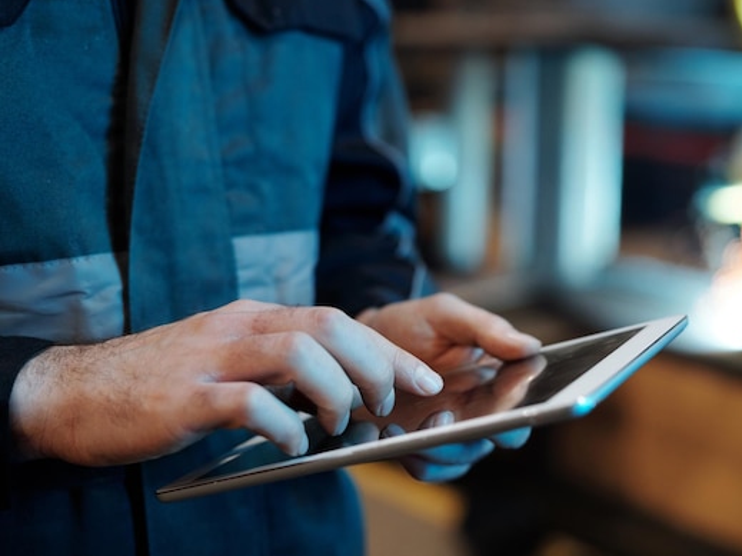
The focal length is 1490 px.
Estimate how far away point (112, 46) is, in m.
0.672
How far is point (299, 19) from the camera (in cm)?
74.7
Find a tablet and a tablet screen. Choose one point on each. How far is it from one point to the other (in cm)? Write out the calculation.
Tablet: at (456, 406), depth ≈ 61.7 cm
Tablet screen: at (455, 396), depth ≈ 63.6 cm
Offset across the image ≈ 0.2 cm
Depth offset = 63.6 − 61.7 = 1.9 cm
Total distance = √(offset across the image² + depth offset²) = √(0.2² + 1.9²) = 1.9 cm
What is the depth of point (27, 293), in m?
0.642
